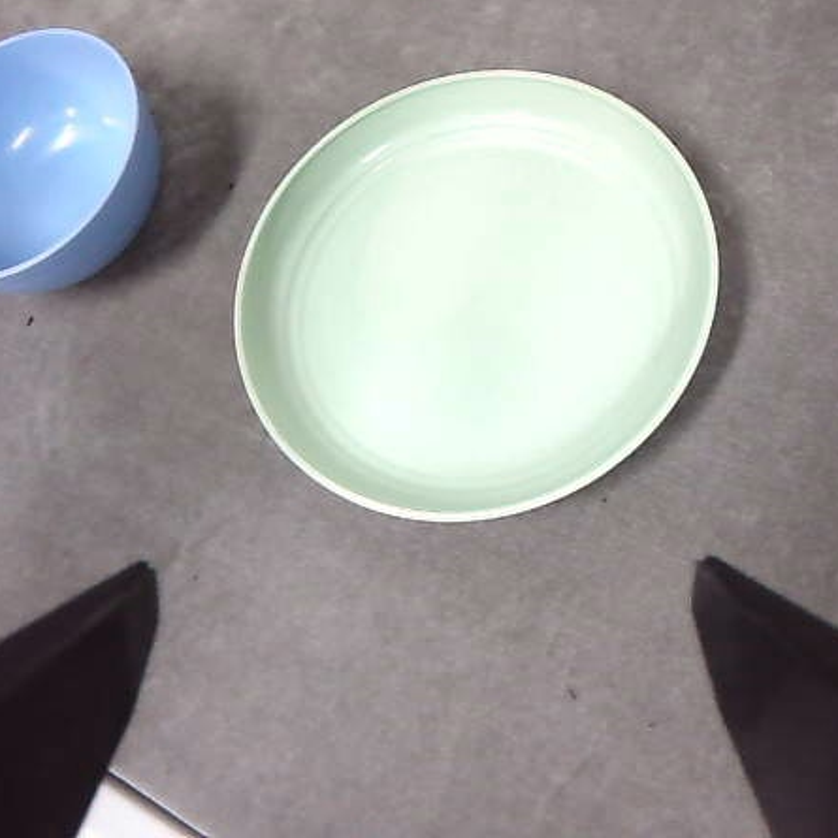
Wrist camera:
> From the wrist cam's point of view, where is the bowl at (x=23, y=177) relative to the gripper's aim, horizontally and vertically?
1. 212 millimeters left, 11 millimeters up
2. 212 millimeters right, 11 millimeters up
1.
> Does the plate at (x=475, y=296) lie closer than 190 millimeters to the tips of the claw?
1. Yes
2. No
2.
> Measured only along the gripper's pointing direction, how far away from the fingertips is the bowl at (x=23, y=177)?
1. 354 millimeters
2. 193 millimeters
1.
